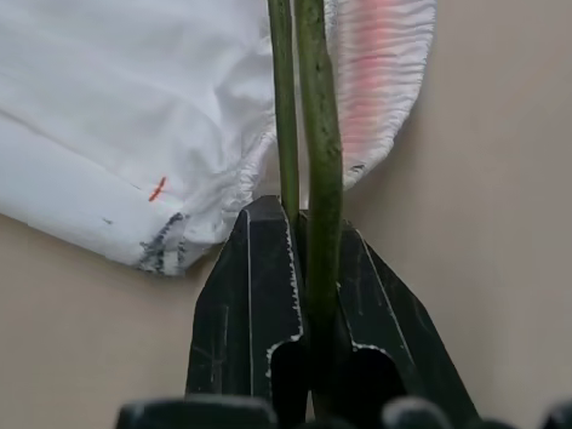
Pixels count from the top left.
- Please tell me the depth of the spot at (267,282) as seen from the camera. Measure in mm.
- 66 mm
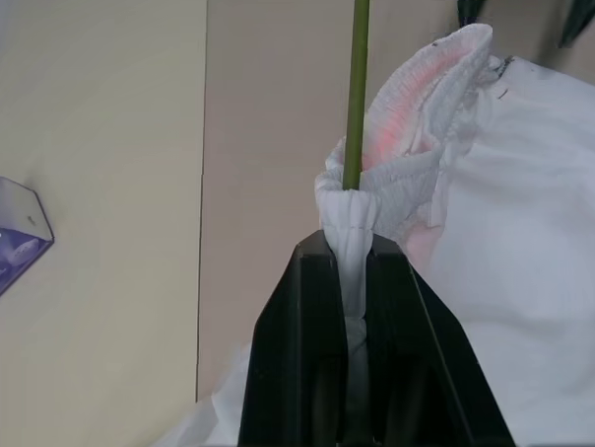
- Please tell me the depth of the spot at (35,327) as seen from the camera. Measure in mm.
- 355 mm
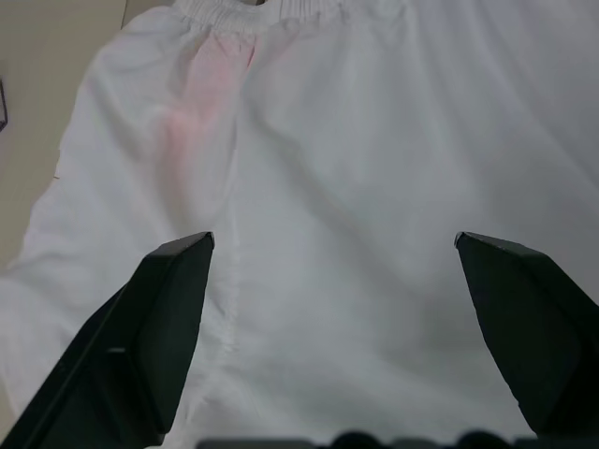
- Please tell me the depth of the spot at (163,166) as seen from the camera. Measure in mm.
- 250 mm
